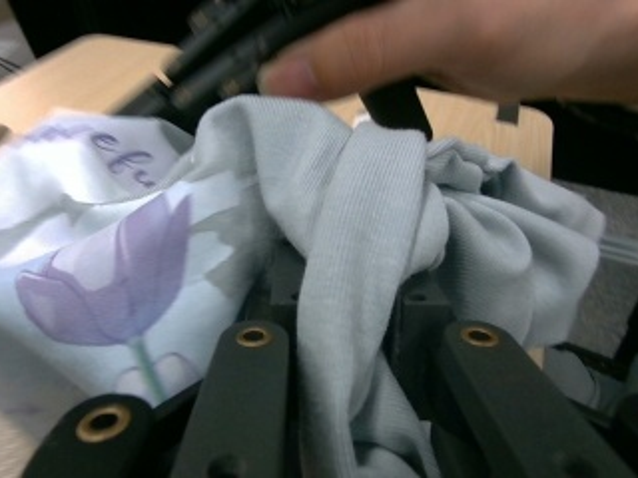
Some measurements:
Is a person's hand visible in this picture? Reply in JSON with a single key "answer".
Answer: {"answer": "yes"}
Between the spot at (86, 88) and the cloth at (351, 230), which is nearer the lens? Answer in JSON.
Answer: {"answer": "cloth at (351, 230)"}
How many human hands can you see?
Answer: Just one
camera distance: the spot at (184, 218) less than the spot at (26, 214)? Answer in JSON.
Answer: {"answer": true}
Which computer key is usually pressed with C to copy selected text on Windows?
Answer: The Ctrl key
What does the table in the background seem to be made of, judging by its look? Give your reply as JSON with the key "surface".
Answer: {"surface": "light wood"}
Tell me the distance from the viewpoint to the spot at (40, 325). I need it in mm. Answer in JSON.
Answer: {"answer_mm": 91}
